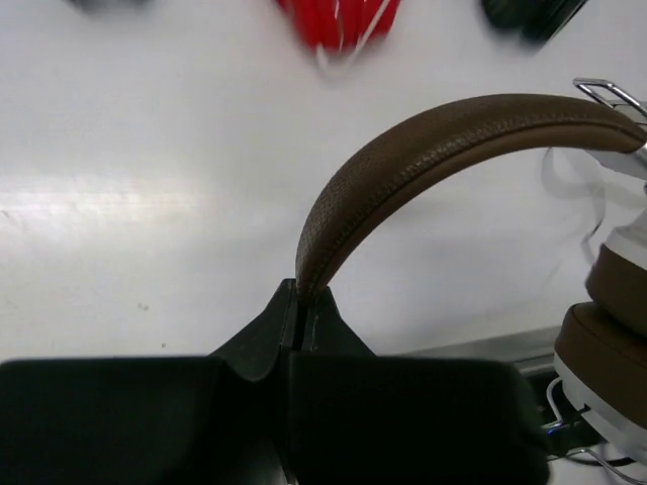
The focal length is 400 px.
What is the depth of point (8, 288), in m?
0.32
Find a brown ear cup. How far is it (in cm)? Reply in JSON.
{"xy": [603, 353], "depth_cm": 16.2}
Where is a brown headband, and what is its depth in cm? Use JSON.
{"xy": [452, 136], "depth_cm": 10.9}
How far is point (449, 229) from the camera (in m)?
0.45
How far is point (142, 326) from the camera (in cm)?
35.7
